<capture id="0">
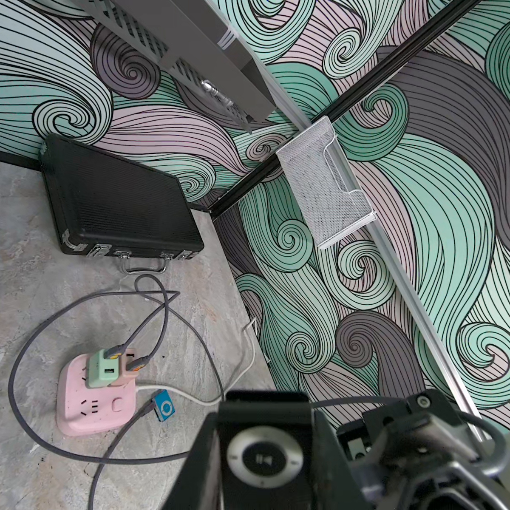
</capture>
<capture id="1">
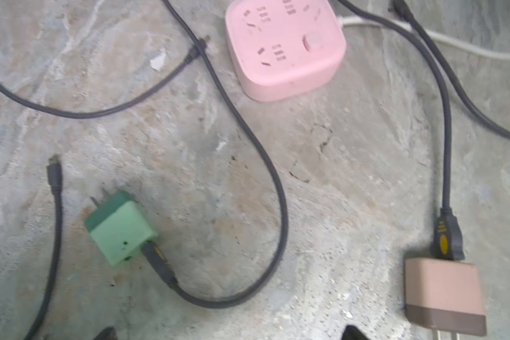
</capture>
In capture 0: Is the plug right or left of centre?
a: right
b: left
b: left

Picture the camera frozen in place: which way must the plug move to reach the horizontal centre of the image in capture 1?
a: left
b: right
a: left

